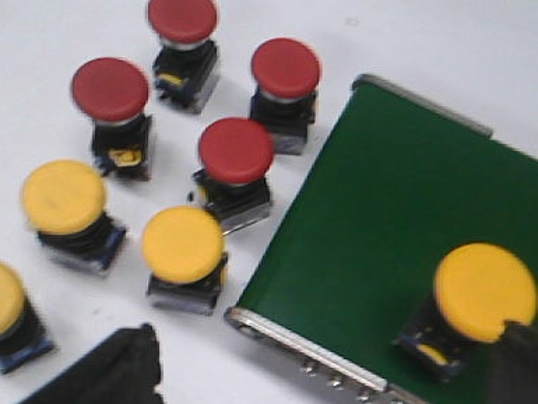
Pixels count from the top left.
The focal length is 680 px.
For the red button at (235,147) and the yellow cap at (484,287), which is farther from the camera? Tell me briefly. Answer: The red button lies farther out.
How distant is the red button at (235,147) from the yellow cap at (484,287)? Tell me briefly. Answer: My estimate is 145 mm.
Jaw opening for the red button at (235,147)? Tell me briefly. Answer: 36 mm
